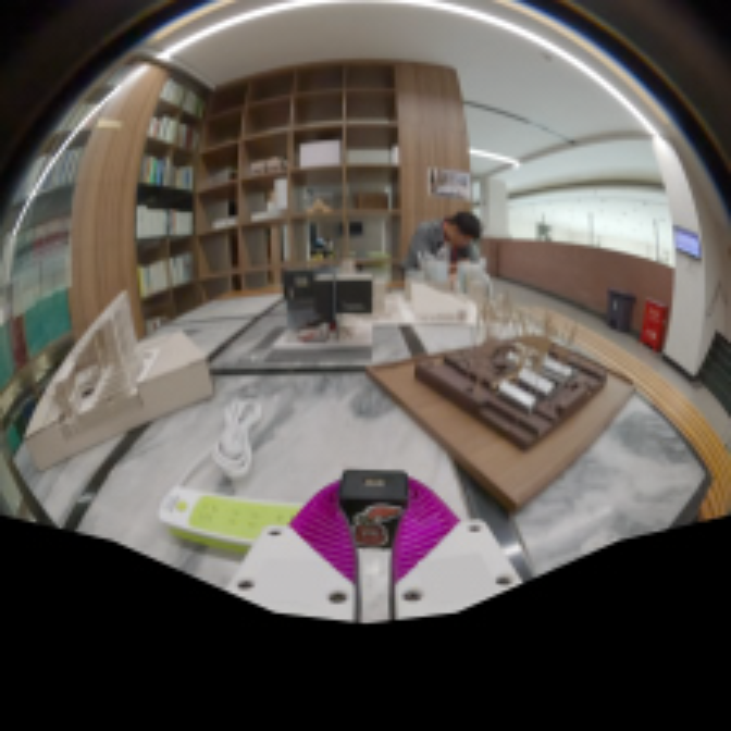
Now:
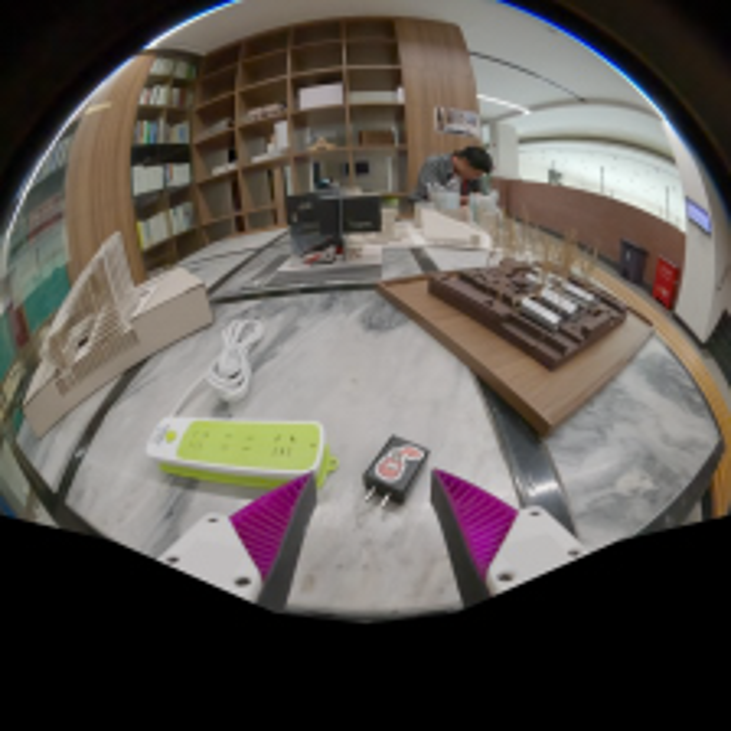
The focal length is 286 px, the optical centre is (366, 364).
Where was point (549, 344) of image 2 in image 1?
[523, 427]
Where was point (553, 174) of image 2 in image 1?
[542, 228]
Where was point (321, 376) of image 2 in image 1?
[315, 461]
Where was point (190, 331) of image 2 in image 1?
[192, 401]
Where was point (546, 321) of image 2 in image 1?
[522, 404]
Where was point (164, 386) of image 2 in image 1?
[169, 454]
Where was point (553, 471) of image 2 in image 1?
[518, 540]
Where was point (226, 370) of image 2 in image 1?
[230, 451]
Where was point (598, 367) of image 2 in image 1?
[571, 441]
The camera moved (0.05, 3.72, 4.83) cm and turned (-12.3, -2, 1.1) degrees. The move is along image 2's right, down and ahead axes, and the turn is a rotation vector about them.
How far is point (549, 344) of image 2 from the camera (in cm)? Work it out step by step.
Match in image 1: (523, 427)
Lens distortion: too large to triangulate
Estimated depth ≈ 34.5 cm
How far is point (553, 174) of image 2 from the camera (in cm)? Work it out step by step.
Match in image 1: (542, 228)
Lens distortion: too large to triangulate
Estimated depth ≈ 437.1 cm
